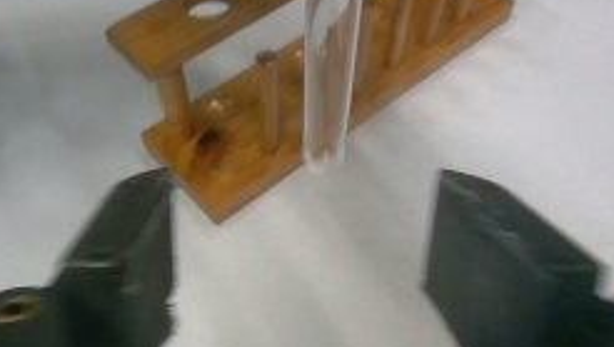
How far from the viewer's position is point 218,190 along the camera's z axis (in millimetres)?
263

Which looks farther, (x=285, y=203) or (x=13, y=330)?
(x=285, y=203)

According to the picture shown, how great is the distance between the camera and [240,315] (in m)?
0.24

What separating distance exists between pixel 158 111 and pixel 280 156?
8.9 cm

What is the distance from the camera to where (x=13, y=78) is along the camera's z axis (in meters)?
0.33

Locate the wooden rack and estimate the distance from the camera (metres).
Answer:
(238, 168), 0.271 metres

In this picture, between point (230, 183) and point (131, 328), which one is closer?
point (131, 328)

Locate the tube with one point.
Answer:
(338, 11)

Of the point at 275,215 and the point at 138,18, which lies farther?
the point at 275,215

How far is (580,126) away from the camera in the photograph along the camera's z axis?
31.1 cm

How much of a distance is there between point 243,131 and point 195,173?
0.04 meters

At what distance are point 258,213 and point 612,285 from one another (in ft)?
0.53

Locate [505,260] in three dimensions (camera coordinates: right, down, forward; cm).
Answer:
(2.7, 1.2, 7.8)

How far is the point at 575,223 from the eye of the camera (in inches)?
10.70

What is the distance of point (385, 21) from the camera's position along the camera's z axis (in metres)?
0.34

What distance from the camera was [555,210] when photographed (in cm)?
27.6

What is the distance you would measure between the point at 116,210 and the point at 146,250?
12 mm

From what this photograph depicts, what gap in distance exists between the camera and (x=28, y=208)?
271 millimetres

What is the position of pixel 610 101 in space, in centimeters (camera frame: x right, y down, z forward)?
(16.8, -4.0, 32.3)
